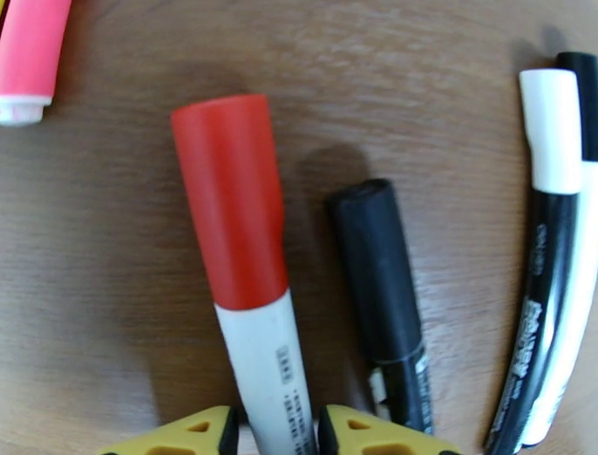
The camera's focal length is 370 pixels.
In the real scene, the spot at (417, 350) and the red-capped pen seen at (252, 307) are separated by 0.039 m, point to point.
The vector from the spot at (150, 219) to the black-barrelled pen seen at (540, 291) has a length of 0.101 m.
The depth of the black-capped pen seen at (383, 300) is 0.073 m.
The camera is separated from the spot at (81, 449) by 0.086 m.
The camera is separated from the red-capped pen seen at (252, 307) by 0.065 m.
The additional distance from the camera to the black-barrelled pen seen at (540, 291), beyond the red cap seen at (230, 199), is 0.023 m.
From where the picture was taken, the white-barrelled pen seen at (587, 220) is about 0.078 m away.
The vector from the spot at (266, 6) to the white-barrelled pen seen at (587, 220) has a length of 0.100 m.
